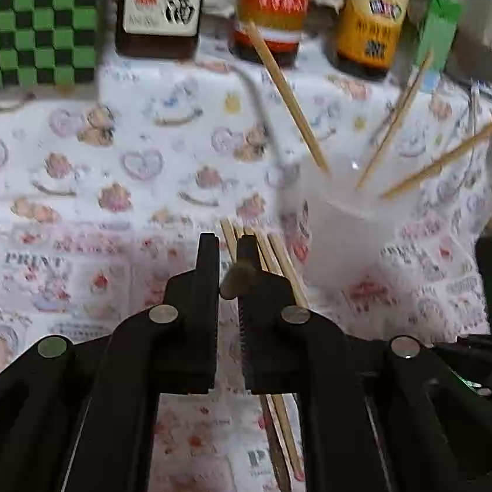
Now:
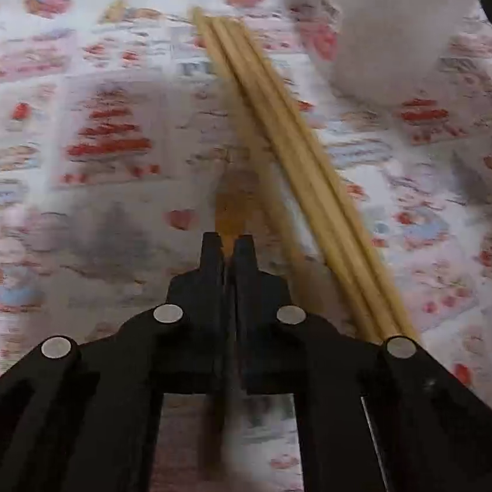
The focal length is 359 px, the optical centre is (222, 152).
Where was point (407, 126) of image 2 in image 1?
[353, 302]
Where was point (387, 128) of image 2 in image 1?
[339, 304]
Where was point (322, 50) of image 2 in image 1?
[298, 255]
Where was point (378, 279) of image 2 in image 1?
hidden
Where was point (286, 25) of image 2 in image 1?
[276, 230]
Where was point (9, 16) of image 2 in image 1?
[84, 205]
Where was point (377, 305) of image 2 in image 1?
hidden
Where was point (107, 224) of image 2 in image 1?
hidden
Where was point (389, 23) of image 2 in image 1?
[340, 243]
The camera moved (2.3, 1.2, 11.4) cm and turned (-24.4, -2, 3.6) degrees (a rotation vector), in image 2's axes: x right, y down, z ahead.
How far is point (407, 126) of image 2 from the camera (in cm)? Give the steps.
In image 1: (353, 302)
Lens distortion: too large to triangulate
Depth by eye ≈ 18.0 cm
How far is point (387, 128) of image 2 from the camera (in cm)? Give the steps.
In image 1: (339, 304)
Lens distortion: too large to triangulate
Depth by eye ≈ 17.7 cm
